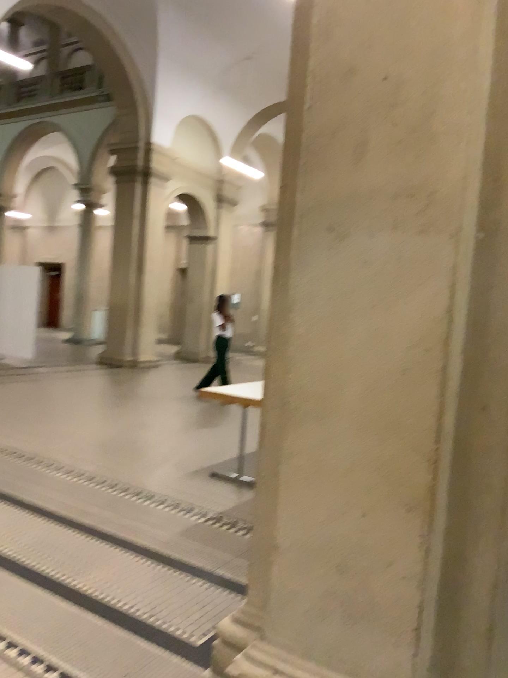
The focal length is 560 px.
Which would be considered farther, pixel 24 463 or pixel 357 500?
pixel 24 463

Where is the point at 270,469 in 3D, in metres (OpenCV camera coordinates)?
(0.05, 0.48, 2.08)

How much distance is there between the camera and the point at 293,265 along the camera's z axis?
1.98 meters

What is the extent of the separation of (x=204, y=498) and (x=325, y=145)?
10.0 ft

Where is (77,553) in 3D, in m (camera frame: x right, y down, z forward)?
(-1.01, 1.22, 3.19)

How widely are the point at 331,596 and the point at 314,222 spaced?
1252 millimetres

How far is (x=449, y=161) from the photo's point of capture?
169 cm

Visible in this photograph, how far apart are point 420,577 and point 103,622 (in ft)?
5.00

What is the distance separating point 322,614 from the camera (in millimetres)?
1896

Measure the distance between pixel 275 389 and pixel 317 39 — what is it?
1.21 meters

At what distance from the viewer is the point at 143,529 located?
3605 millimetres

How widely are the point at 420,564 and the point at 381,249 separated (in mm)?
986

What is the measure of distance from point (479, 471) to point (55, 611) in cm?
199

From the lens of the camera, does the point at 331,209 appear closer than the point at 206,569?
Yes

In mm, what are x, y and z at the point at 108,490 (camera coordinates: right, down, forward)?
(-1113, 1160, 4289)

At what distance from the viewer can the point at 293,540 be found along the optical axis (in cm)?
195

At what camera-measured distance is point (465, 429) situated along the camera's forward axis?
184cm

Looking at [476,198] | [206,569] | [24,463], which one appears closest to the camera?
[476,198]

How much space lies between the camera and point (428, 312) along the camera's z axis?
172 cm

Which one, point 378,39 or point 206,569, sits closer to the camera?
point 378,39

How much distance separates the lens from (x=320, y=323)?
6.26 feet

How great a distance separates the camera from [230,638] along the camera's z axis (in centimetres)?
221

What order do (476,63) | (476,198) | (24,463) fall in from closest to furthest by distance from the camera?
(476,63) → (476,198) → (24,463)
